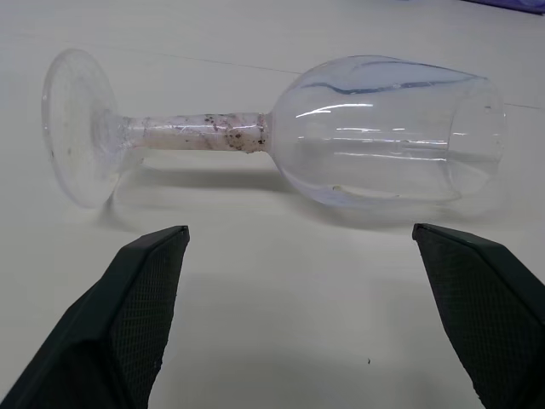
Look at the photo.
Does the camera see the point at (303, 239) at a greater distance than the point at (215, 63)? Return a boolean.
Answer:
false
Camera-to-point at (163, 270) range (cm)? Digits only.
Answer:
8.2
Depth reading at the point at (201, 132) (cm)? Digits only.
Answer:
15.8
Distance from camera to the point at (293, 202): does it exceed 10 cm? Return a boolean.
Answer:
true
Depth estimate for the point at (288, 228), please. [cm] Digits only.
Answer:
16.3
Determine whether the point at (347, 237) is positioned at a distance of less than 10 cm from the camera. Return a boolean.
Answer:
false
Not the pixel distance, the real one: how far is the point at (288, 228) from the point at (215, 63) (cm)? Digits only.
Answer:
19.1
